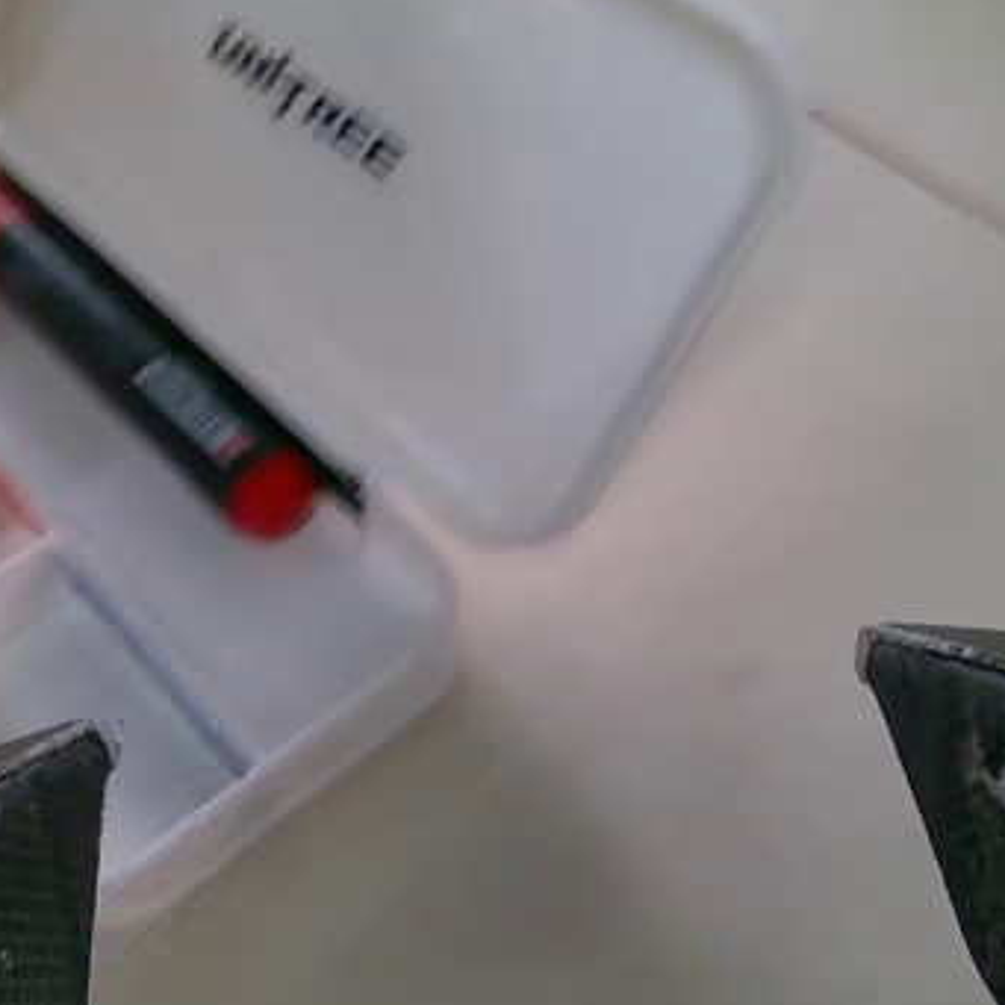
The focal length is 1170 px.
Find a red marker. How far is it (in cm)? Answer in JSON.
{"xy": [246, 473], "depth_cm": 20.9}
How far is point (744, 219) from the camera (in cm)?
17.0
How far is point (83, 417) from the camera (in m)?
0.23
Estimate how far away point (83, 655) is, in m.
0.21
